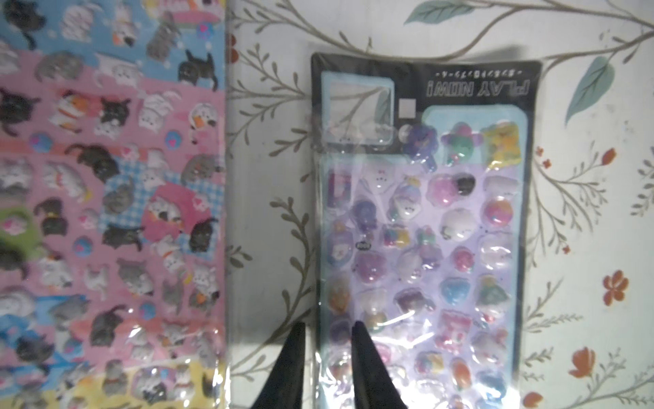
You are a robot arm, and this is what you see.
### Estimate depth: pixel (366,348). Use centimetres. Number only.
7.8

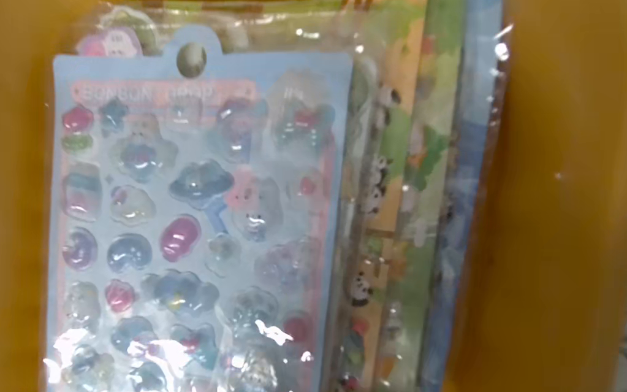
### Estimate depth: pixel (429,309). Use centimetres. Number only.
11.1

